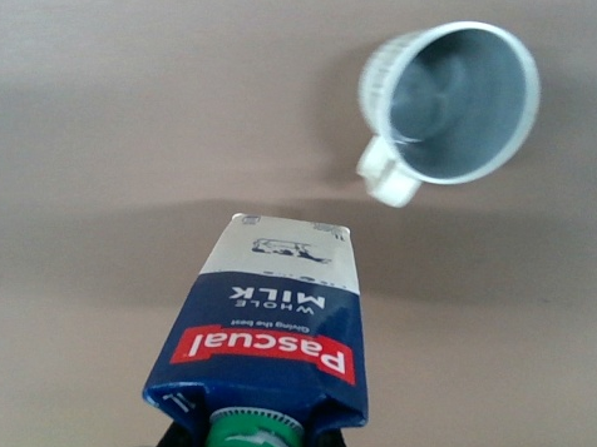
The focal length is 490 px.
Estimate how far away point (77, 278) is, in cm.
40.4
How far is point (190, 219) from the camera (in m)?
0.382
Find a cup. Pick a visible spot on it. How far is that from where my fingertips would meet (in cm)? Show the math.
Where the fingertips would meet: at (258, 446), depth ≈ 16.4 cm
Cup: at (448, 92), depth ≈ 32.8 cm
Forward = object depth − fingertip depth = 32.8 − 16.4 = 16.4 cm
Right of the fingertips ≈ 11.9 cm
Down from the fingertips ≈ -17.9 cm
Distance = √(forward² + right² + down²) = √(16.4² + 11.9² + (-17.9)²) = 27.0 cm
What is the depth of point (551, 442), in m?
0.479
